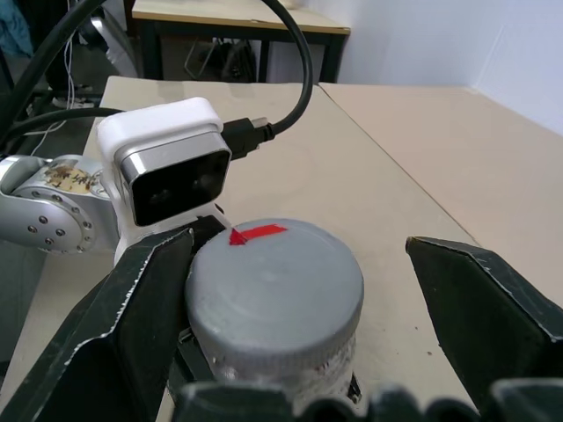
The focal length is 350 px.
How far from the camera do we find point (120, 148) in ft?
0.38

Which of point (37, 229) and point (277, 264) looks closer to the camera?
point (277, 264)

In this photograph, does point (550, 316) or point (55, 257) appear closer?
point (550, 316)

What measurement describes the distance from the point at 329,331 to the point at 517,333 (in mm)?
37

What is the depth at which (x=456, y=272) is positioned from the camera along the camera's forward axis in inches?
3.10

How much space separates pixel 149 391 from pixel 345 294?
0.05 meters

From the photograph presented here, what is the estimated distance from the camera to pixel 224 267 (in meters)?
0.09

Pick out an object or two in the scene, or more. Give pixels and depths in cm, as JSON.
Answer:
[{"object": "lid", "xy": [274, 286], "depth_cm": 8.6}]

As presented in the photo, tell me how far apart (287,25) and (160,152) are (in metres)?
0.10

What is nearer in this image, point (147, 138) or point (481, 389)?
point (481, 389)

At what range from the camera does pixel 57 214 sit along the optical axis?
0.20 metres

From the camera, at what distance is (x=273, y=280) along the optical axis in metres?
0.09

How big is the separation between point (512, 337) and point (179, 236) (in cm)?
7.6

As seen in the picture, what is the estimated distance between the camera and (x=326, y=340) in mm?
79

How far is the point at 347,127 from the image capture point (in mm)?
562

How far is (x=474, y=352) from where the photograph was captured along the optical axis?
0.07 metres

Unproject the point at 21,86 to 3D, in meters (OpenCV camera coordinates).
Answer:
(-0.097, -0.047, 0.130)

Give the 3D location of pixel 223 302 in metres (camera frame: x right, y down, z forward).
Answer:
(-0.013, 0.022, 0.083)
